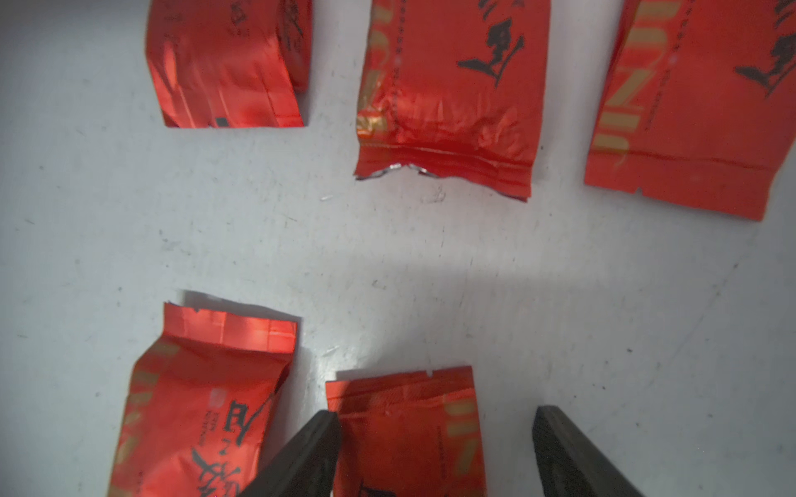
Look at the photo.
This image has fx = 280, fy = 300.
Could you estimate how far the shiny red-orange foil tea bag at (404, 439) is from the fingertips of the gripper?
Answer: 0.8 cm.
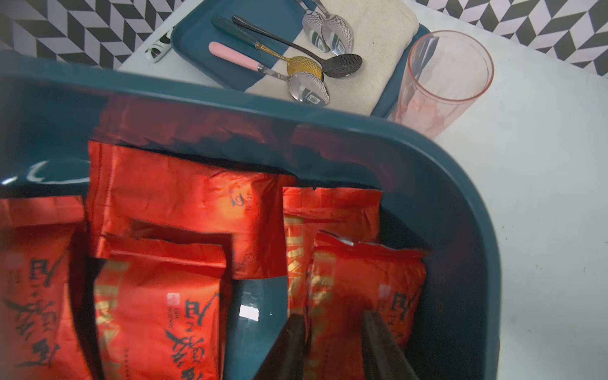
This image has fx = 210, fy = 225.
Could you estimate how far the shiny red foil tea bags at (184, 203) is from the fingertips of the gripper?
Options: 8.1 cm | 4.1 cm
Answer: 8.1 cm
